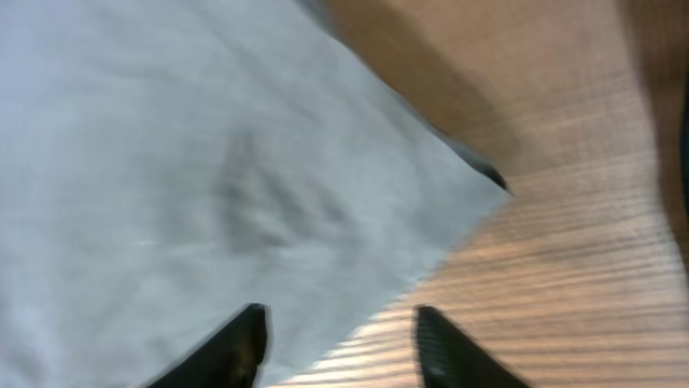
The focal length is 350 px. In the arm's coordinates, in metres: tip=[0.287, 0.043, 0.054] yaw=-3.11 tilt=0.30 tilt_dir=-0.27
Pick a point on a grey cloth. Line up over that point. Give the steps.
Grey cloth: at (228, 177)
Spot straight below the gripper: (382, 226)
Error right in the image ≈ -0.075 m
Error up in the image ≈ 0.015 m
Image right, in the arm's axes = (cos(yaw), sin(yaw)) = (cos(-3.11), sin(-3.11)) = (-1.000, -0.032)
Image up, in the arm's axes = (-sin(yaw), cos(yaw)) = (0.032, -1.000)
Move = error right · image right + error up · image up = -0.075 · (-1.000, -0.032) + 0.015 · (0.032, -1.000) = (0.075, -0.013) m
Target = tip + move = (0.287, 0.043) + (0.075, -0.013) = (0.362, 0.030) m
Length of the move = √(0.075² + (-0.013)²) = 0.076 m
Lined up to begin with (within 0.02 m)? 0.076 ≥ 0.02, so no
